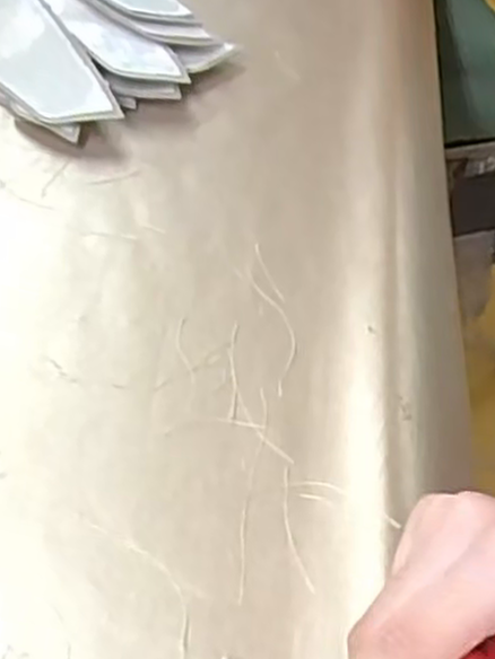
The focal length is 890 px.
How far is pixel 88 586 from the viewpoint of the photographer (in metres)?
0.340

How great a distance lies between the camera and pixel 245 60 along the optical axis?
0.518m

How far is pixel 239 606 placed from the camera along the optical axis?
13.53 inches

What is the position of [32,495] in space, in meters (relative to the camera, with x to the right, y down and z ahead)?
(-0.087, 0.067, 0.356)

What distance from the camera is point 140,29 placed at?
0.492m

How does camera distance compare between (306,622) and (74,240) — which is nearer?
(306,622)

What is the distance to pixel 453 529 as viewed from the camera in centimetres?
27.2

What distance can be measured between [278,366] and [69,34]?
226mm

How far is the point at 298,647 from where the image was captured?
336mm

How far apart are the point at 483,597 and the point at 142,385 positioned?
0.186 metres

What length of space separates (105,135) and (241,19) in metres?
0.128

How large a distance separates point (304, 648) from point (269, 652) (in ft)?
0.043

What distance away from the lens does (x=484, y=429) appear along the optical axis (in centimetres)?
121.0

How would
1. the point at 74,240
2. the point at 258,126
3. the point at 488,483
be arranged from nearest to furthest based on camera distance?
the point at 74,240
the point at 258,126
the point at 488,483

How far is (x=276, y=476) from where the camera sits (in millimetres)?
375

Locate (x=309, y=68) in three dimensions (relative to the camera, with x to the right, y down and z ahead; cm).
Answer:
(3.5, -15.1, 51.7)

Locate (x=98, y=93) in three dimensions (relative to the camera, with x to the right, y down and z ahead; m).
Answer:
(-0.077, -0.123, 0.462)

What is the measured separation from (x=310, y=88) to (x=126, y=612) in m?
0.313

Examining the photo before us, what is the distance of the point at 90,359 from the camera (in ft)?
1.300

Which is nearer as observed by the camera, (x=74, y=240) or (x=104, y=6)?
(x=74, y=240)

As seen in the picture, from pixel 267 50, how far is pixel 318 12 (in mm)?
42

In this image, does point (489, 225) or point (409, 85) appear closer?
point (409, 85)

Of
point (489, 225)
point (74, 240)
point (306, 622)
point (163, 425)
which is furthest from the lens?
point (489, 225)
